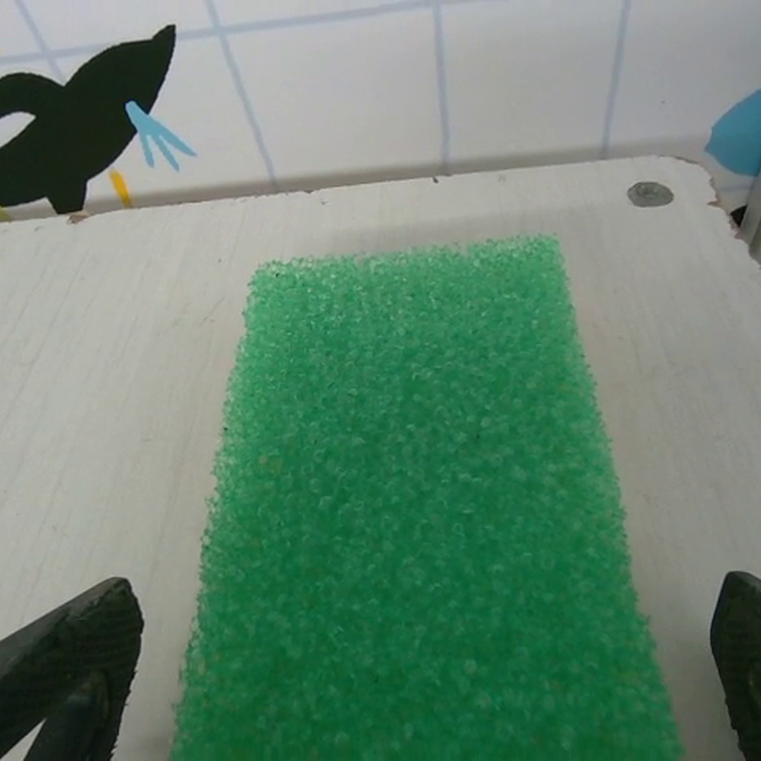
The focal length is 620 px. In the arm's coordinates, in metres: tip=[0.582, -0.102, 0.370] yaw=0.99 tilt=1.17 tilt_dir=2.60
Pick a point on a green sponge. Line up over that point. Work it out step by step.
Green sponge: at (425, 506)
Going straight down, the gripper lands at: (426, 608)
Offset right in the image ~ 0.001 m
Offset up in the image ~ 0.014 m
Image right, in the arm's axes = (cos(yaw), sin(yaw)) = (cos(0.99), sin(0.99)) = (0.549, 0.836)
Image up, in the arm's axes = (-sin(yaw), cos(yaw)) = (-0.836, 0.549)
Move = offset right * image right + offset up * image up = 0.001 * (0.549, 0.836) + 0.014 * (-0.836, 0.549) = (-0.011, 0.009) m
Goal = tip + move = (0.582, -0.102) + (-0.011, 0.009) = (0.571, -0.093) m
Distance to move = sqrt((-0.011)**2 + 0.009**2) = 0.014 m
Lined up before moving (within 0.02 m)? 0.014 < 0.02, so yes
